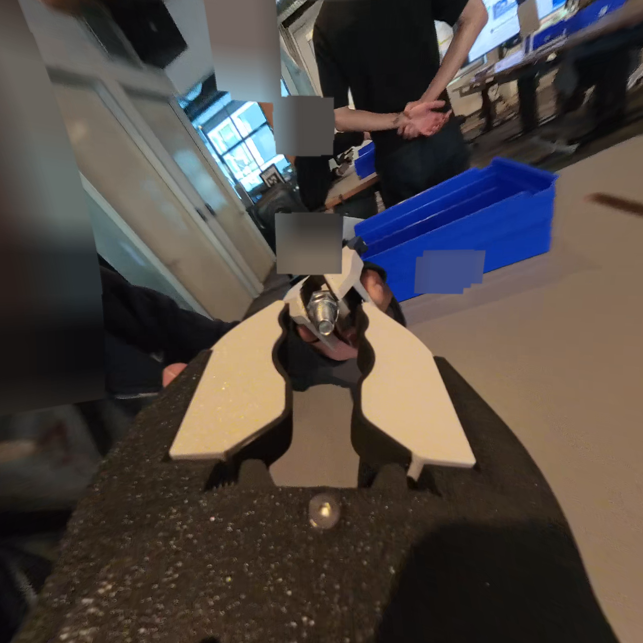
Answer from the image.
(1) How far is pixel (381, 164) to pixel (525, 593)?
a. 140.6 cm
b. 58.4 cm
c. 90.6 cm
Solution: a
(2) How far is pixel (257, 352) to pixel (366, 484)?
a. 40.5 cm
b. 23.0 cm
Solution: b
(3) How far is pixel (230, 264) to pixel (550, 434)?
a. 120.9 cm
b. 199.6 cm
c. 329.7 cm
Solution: c
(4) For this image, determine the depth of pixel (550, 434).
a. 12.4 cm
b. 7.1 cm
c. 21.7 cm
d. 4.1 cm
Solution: c
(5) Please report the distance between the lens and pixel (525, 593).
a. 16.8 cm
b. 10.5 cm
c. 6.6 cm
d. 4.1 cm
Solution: d
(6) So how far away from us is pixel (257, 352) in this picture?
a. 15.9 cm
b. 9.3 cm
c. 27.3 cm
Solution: b
